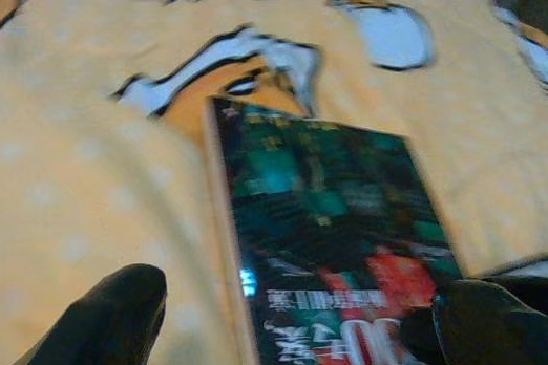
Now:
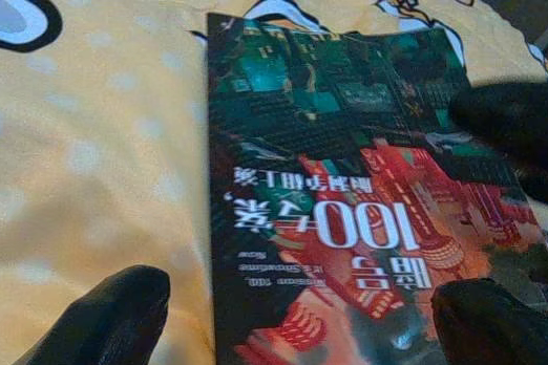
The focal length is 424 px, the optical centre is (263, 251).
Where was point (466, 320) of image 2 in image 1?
on the gripper
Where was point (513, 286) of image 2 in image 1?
hidden
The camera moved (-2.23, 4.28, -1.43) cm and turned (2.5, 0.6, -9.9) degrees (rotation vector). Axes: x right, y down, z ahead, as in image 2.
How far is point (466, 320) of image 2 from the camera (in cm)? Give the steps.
Match in image 1: it moves with the camera, so can't triangulate
Estimated depth ≈ 8.6 cm
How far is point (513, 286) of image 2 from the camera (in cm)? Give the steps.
Match in image 1: hidden, so can't triangulate
Estimated depth ≈ 17.8 cm
